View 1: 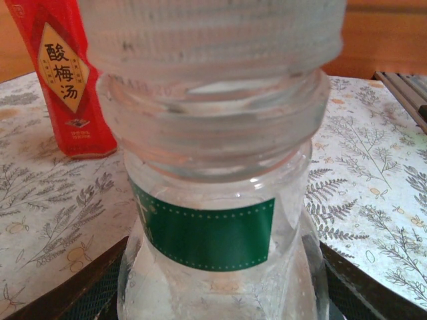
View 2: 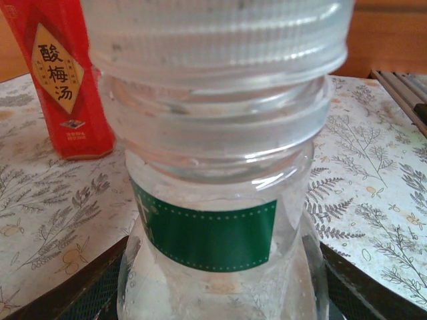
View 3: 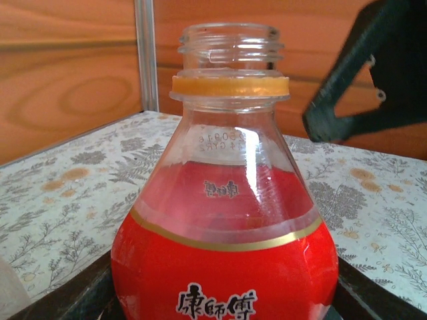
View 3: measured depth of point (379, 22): 11.3 centimeters.
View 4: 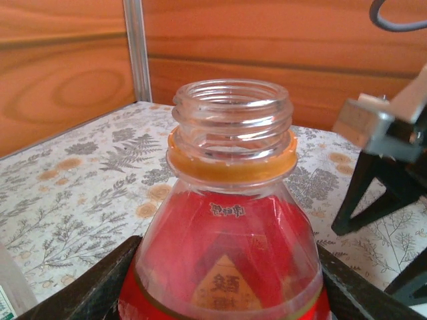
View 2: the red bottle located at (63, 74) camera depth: 23.0 centimeters.
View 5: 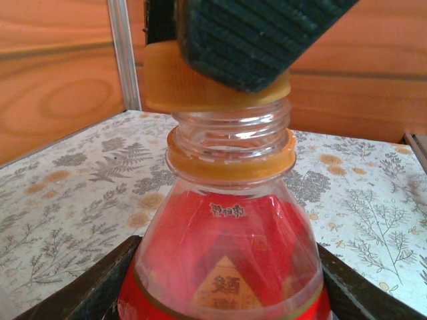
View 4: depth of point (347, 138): 16.3 centimeters.
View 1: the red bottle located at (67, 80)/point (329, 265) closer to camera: Point (329, 265).
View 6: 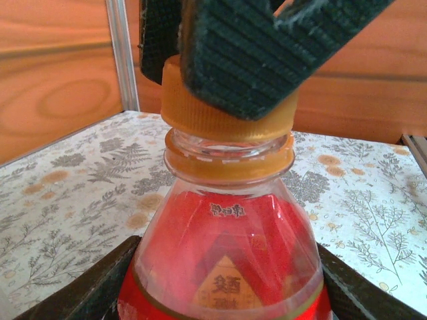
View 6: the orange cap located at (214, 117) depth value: 6.3 centimeters.
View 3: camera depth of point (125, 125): 63.5 centimeters.
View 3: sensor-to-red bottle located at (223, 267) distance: 5.5 centimeters.
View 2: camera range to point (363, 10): 52.4 centimeters.
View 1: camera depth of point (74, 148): 27.2 centimeters.
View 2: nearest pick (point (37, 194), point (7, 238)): Point (7, 238).
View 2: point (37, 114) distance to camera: 37.8 centimeters.
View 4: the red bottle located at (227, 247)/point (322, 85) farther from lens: Point (322, 85).
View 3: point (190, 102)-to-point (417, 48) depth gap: 5.1 centimeters.
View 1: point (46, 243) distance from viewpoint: 19.3 centimeters.
